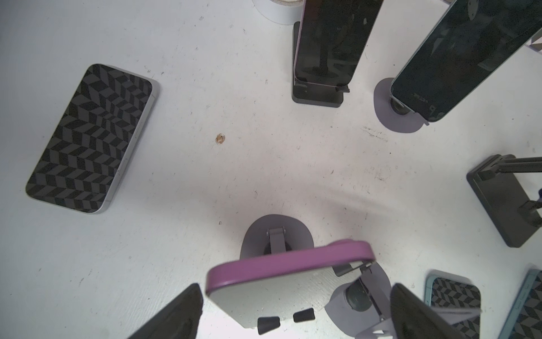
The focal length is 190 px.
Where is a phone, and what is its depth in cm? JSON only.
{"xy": [482, 30], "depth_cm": 17.4}
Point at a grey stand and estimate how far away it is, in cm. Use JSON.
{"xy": [399, 121], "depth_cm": 28.1}
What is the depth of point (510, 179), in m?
0.284
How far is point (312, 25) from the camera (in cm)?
18.7
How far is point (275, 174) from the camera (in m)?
0.235
